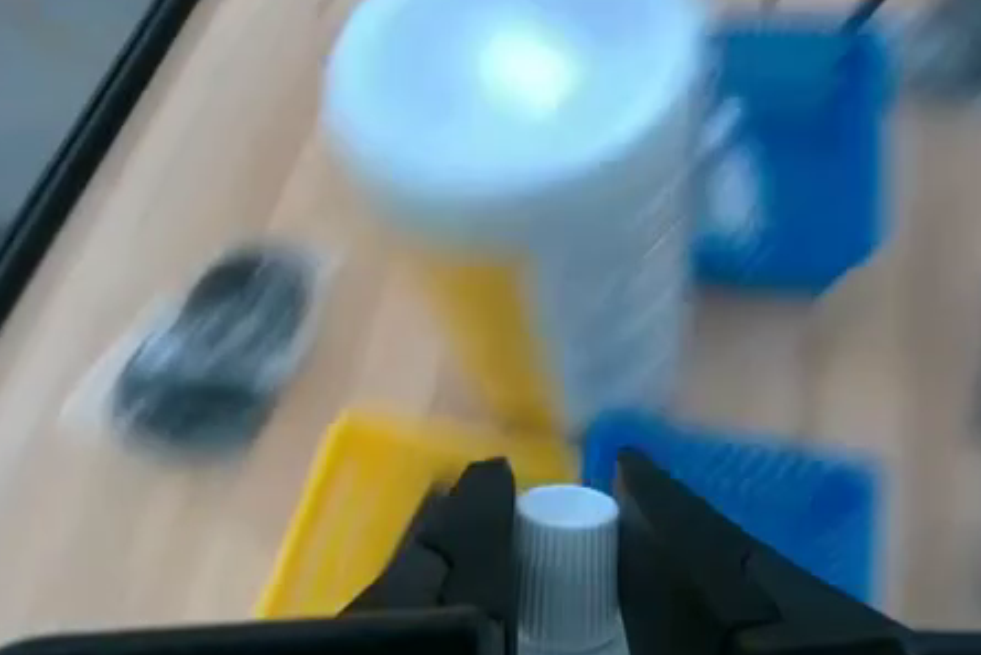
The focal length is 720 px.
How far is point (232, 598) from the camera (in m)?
0.357
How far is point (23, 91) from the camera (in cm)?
190.2
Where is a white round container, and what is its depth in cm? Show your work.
Pixel: (510, 111)
Edges: (351, 175), (683, 194)
Apparent span = √((683 - 351)² + (194 - 175)²) = 333 px
Real span ≈ 9.2 cm
Distance = focal length × real span / apparent span = 720 × 9.2 / 333 = 19.9 cm
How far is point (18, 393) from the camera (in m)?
0.439
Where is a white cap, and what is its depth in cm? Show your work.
Pixel: (565, 530)
Edges: (567, 486), (567, 651)
Apparent span = 651 - 486 = 165 px
Real span ≈ 2.1 cm
Distance = focal length × real span / apparent span = 720 × 2.1 / 165 = 9.2 cm
